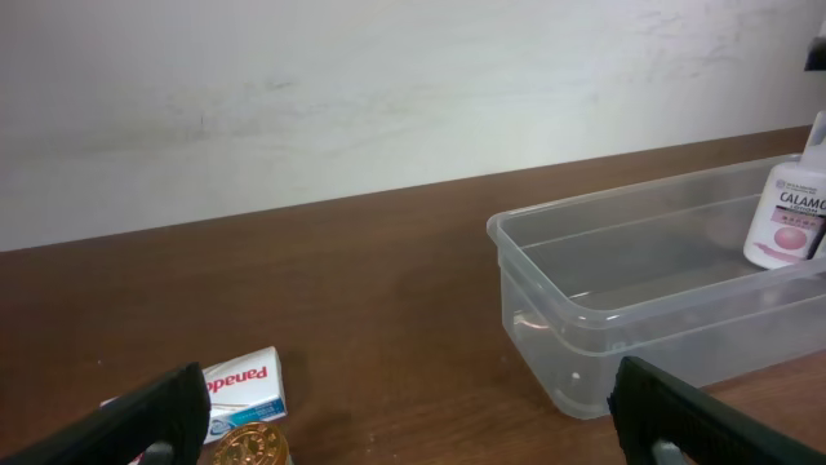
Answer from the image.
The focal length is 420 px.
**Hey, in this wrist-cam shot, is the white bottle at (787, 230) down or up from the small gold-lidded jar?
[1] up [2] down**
[1]

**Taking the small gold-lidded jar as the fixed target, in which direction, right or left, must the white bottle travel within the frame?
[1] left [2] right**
[1]

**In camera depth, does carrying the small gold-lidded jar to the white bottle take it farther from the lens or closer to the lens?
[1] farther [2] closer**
[1]

